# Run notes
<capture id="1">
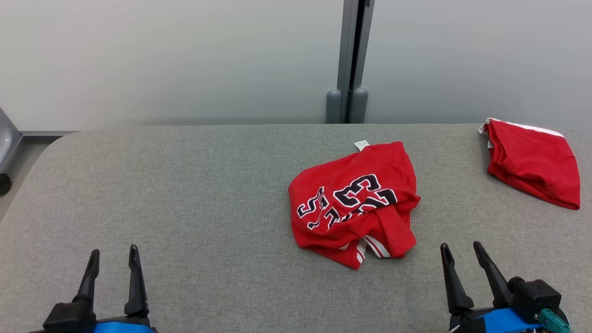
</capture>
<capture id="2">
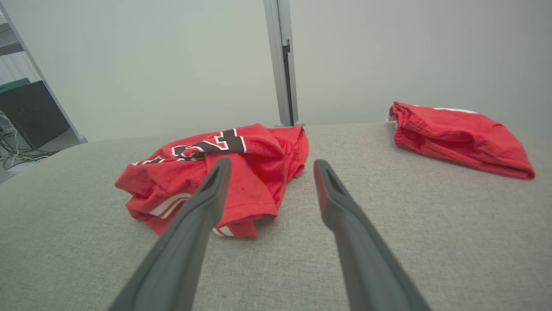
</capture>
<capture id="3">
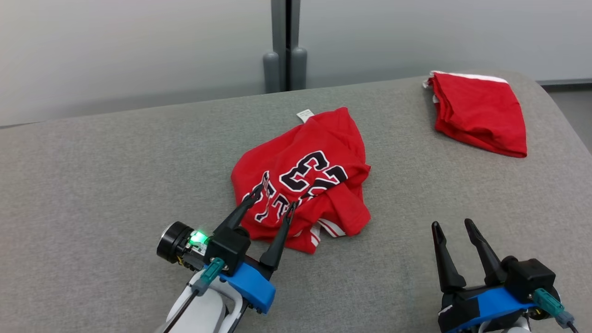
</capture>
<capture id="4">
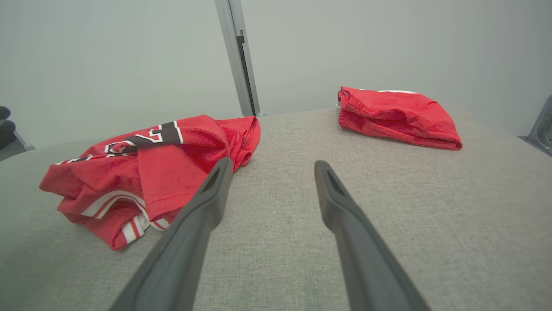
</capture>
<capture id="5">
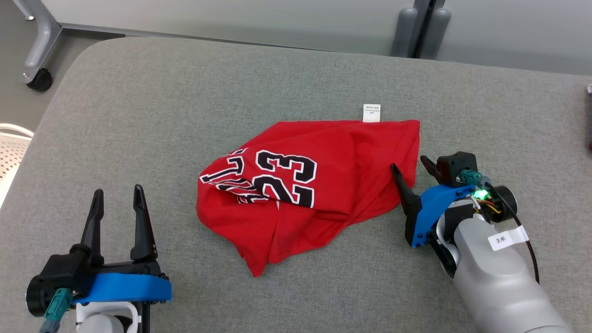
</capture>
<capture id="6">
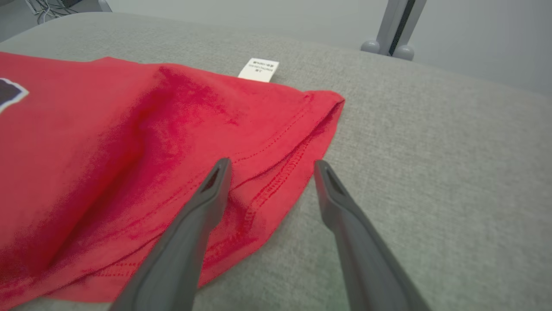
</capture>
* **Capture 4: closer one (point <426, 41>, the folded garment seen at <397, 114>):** folded garment seen at <397, 114>
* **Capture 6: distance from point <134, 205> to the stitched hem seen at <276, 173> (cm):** 7.6
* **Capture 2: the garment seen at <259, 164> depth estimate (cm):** 23.9
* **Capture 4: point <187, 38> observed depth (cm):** 59.9
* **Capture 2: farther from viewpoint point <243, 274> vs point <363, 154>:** point <363, 154>
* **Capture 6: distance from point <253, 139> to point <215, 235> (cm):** 6.0
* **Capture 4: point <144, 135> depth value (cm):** 20.4
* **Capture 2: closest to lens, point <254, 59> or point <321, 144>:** point <321, 144>
